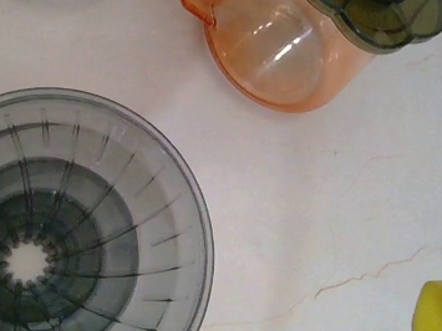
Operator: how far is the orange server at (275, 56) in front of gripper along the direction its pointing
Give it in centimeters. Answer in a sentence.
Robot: Depth-wise, along the approach, the orange server at (275, 56) lies in front of the fingers by 19.8 centimeters.
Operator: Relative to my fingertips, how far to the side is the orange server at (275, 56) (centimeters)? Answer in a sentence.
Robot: Laterally, the orange server at (275, 56) lies away from the gripper tips by 6.1 centimeters to the right.
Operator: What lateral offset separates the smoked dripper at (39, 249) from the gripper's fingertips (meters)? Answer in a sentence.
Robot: Compared with the fingertips, the smoked dripper at (39, 249) sits off to the side by 0.060 meters to the left.
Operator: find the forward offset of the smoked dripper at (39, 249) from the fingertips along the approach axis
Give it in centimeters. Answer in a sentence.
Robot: The along-axis distance from the fingertips to the smoked dripper at (39, 249) works out to 11.1 centimeters.
